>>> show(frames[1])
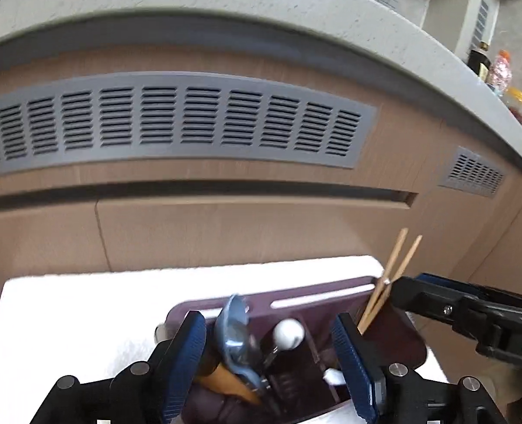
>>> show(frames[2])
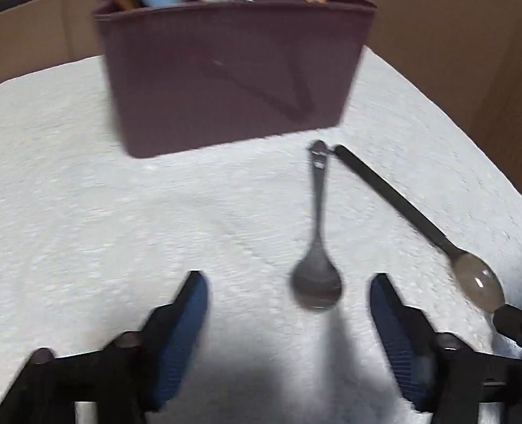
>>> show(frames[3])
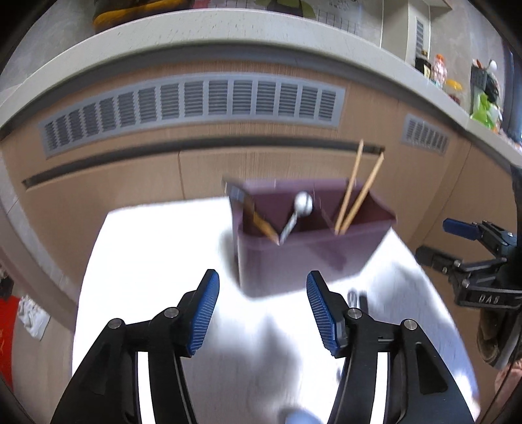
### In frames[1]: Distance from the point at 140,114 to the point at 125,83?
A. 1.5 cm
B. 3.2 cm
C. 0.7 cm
B

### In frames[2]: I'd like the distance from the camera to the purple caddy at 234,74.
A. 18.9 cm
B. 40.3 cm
A

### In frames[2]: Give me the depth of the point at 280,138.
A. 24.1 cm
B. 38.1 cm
A

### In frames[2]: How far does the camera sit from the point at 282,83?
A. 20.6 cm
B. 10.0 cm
A

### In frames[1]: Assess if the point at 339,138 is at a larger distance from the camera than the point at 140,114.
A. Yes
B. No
A

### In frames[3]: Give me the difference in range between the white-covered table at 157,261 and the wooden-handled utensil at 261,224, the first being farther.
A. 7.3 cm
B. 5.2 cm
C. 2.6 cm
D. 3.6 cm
B

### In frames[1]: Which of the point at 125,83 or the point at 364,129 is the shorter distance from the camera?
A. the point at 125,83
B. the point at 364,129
A

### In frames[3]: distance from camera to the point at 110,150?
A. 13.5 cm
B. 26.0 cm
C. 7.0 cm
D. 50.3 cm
B

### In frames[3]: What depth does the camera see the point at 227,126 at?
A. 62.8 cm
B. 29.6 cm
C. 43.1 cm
B

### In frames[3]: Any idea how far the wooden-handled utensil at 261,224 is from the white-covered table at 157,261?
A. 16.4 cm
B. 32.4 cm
A

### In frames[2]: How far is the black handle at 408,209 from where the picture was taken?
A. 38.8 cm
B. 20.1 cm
B

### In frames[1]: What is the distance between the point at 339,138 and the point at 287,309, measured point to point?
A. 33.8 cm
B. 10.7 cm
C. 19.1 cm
C

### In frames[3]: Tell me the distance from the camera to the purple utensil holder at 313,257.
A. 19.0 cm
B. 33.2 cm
A

